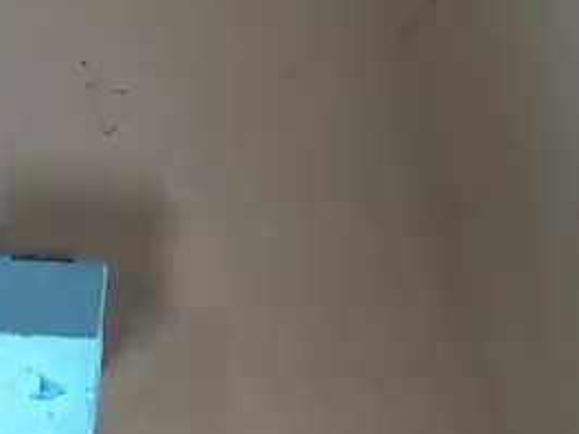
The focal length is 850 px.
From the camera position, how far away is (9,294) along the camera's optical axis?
12.89 inches

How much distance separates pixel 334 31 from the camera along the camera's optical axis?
0.33 meters

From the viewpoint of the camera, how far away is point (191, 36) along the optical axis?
0.32 metres

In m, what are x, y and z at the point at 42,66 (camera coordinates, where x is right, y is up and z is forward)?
(-0.092, 0.056, 0.318)

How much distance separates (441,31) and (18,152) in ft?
0.56

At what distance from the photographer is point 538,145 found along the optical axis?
356mm

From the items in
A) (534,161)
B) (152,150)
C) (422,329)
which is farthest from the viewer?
(422,329)

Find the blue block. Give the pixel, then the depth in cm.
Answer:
(18,360), 31.1 cm

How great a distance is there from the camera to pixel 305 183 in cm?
35.1

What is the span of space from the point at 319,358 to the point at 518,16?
0.567ft

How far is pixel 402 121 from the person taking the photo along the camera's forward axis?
1.129 feet

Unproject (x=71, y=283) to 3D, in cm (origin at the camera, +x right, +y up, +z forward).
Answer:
(-8.7, -2.7, 34.1)

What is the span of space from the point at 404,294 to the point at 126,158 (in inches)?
5.39

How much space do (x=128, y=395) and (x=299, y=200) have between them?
4.77 inches

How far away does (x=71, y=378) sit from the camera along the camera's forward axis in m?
0.32

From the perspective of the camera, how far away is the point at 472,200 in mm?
364

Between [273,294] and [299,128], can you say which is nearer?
[299,128]
